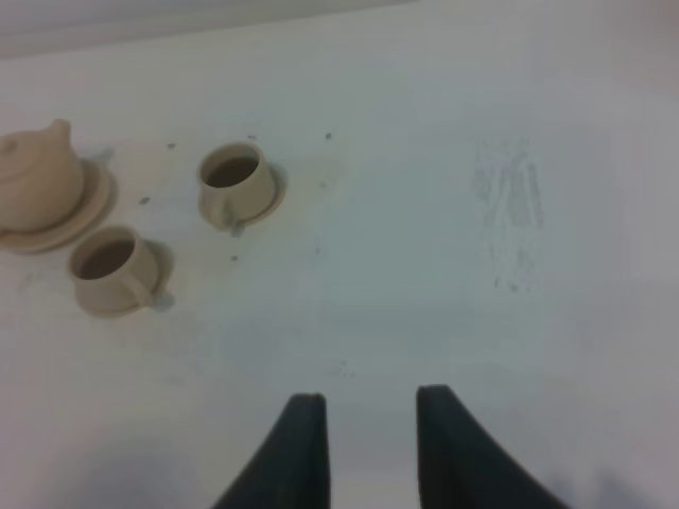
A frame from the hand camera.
Input: what is distance of the spot at (615, 478) to the camera
Output: The spot at (615, 478) sits about 11.2 centimeters away.
Input: What depth would a depth sensor at the camera report for the cups seen at (106, 270)?
Output: 48.9 centimeters from the camera.
Input: Please report the distance between the lens and the teapot seen at (37, 175).
Output: Roughly 52.2 centimeters from the viewpoint.
Input: need distance the teapot seen at (37, 175) to the cups seen at (106, 270)
Output: Around 10.7 centimeters.
Input: Compare the depth of the spot at (134, 82) and the spot at (345, 327). Which is farther?
Output: Farther: the spot at (134, 82)
Input: In this image, which is closer: the spot at (630, 299) or the spot at (181, 253)?
Output: the spot at (630, 299)
